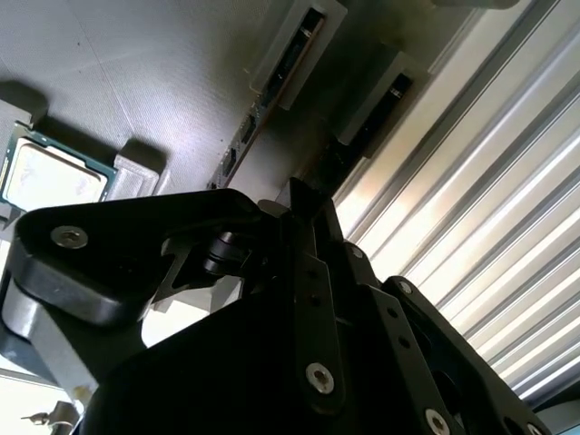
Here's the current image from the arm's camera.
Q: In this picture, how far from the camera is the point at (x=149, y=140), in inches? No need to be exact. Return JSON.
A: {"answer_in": 6}
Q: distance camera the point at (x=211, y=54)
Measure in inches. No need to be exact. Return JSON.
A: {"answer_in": 5}
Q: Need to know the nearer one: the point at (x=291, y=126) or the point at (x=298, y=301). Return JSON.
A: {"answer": "point at (x=298, y=301)"}
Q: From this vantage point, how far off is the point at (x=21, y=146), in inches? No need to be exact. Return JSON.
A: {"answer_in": 5}
